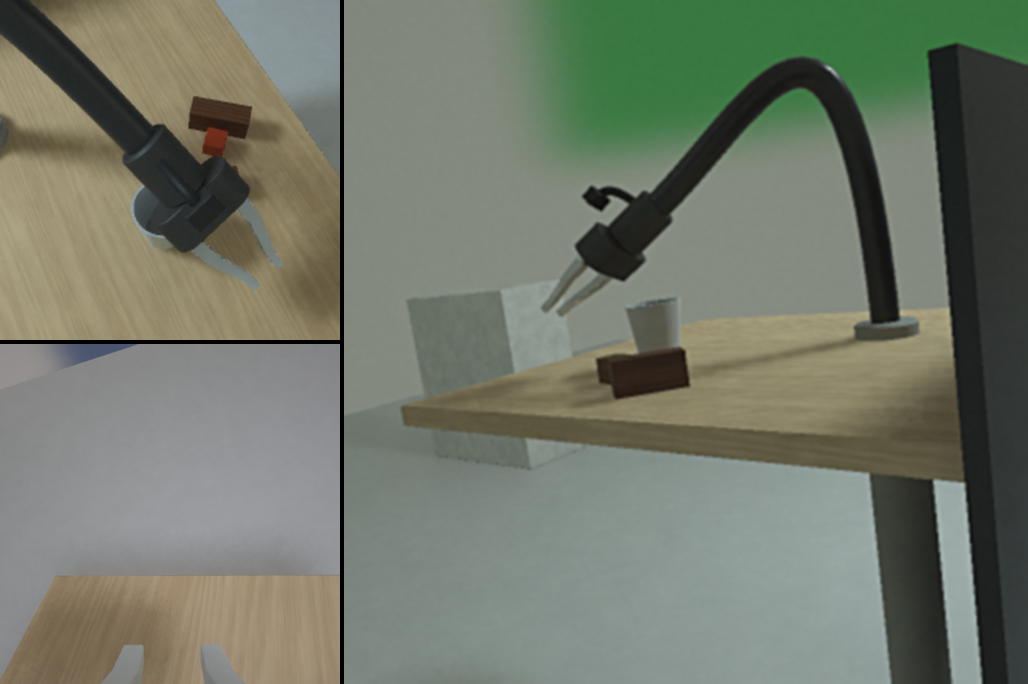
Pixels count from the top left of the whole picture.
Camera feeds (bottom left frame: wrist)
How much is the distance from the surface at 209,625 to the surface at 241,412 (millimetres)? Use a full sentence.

The surface at 209,625 and the surface at 241,412 are 1939 millimetres apart.

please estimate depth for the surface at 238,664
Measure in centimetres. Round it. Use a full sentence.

Relative to the camera, the surface at 238,664 sits at a depth of 23 centimetres.

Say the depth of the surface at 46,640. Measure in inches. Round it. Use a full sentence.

The camera sees the surface at 46,640 at a depth of 12 inches.

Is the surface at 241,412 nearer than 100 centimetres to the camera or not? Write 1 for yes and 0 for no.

0

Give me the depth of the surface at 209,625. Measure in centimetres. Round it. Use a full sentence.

The camera is separated from the surface at 209,625 by 25 centimetres.

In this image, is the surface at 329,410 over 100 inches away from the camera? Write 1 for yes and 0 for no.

0

